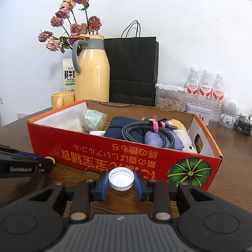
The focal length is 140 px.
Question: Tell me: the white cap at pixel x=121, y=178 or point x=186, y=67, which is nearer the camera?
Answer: The nearer one is the white cap at pixel x=121, y=178.

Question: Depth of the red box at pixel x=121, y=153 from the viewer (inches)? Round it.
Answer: Roughly 7 inches.

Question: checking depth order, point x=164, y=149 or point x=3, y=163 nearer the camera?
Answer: That would be point x=3, y=163.

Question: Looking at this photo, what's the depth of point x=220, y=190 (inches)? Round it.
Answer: I'd estimate 7 inches.

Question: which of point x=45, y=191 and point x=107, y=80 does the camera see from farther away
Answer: Point x=107, y=80 is the farther one.

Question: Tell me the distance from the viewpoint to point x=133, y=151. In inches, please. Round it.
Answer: The camera is 7 inches from point x=133, y=151.

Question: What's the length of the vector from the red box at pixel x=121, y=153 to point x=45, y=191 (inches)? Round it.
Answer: Around 5 inches.

